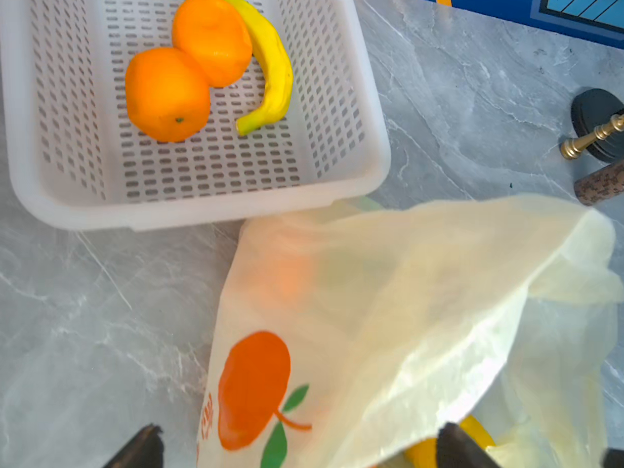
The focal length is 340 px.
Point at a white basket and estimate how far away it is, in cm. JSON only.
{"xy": [88, 8], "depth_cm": 33.4}
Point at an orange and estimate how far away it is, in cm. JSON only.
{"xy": [166, 88], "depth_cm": 28.2}
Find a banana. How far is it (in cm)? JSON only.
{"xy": [267, 46], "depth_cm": 35.9}
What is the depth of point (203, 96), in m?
0.300
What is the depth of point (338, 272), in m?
0.187
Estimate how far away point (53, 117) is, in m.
0.238
